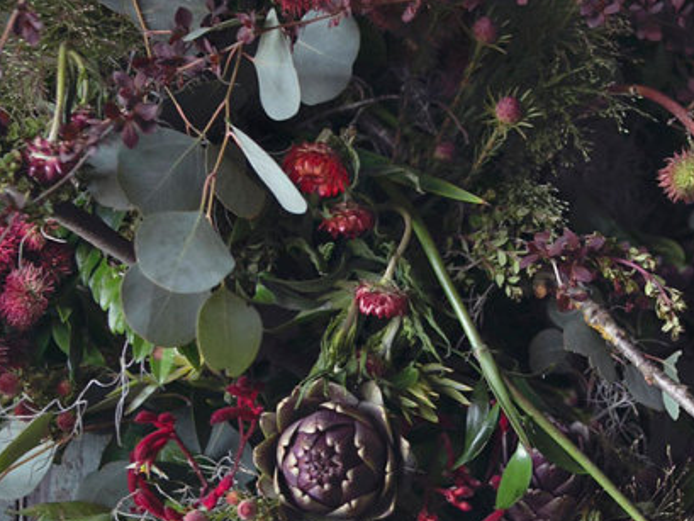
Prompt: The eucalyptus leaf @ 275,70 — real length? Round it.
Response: 6 cm

